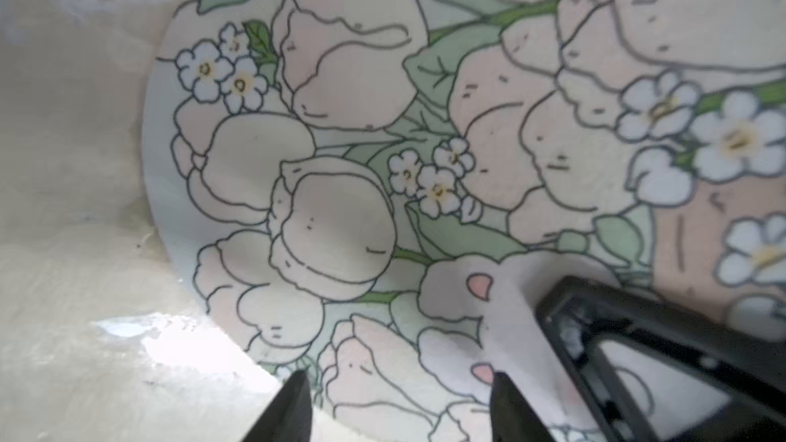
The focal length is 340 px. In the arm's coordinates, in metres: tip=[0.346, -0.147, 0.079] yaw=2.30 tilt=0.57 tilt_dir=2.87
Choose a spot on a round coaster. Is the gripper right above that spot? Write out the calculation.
Round coaster: pixel (471, 99)
Spot straight below the gripper: (367, 333)
Gap right in the picture ~ 0.025 m
Gap up in the picture ~ 0.076 m
Picture right, in the arm's axes = (cos(yaw), sin(yaw)) = (cos(2.30), sin(2.30)) = (-0.666, 0.746)
Picture up, in the arm's axes = (-sin(yaw), cos(yaw)) = (-0.746, -0.666)
Move = gap right * picture right + gap up * picture up = 0.025 * (-0.666, 0.746) + 0.076 * (-0.746, -0.666) = (-0.073, -0.032) m
Goal = tip + move = (0.346, -0.147) + (-0.073, -0.032) = (0.273, -0.179) m
Length of the move = sqrt((-0.073)**2 + (-0.032)**2) = 0.080 m
Lined up (within 0.02 m)? 0.080 >= 0.02, so no
